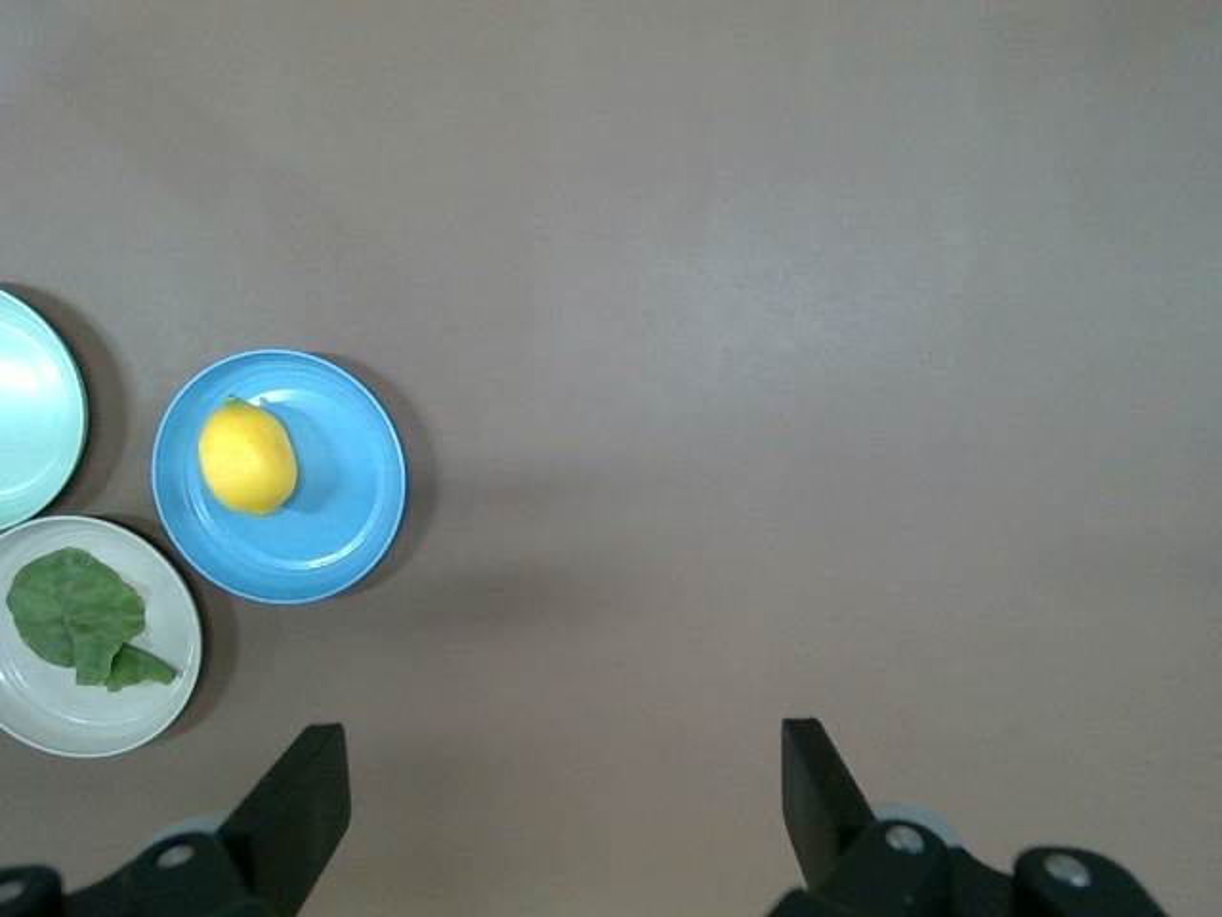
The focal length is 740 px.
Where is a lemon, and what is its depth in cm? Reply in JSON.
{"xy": [249, 459], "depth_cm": 52.8}
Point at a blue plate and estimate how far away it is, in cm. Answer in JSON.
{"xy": [329, 535], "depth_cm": 58.4}
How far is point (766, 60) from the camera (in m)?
0.55
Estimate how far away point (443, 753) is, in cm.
61.0
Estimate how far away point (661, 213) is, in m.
0.56
